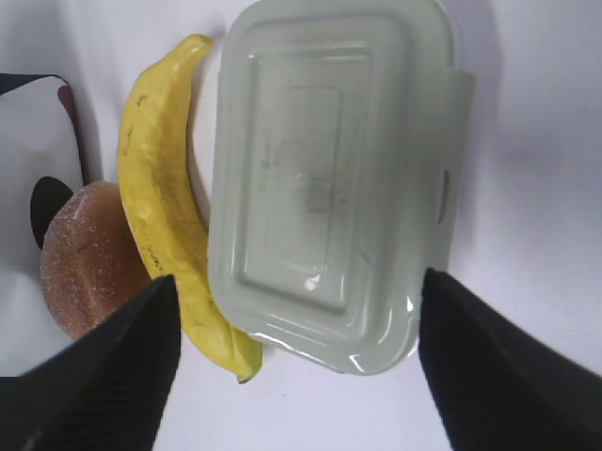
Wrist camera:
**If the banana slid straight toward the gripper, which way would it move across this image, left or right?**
right

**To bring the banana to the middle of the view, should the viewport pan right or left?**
left

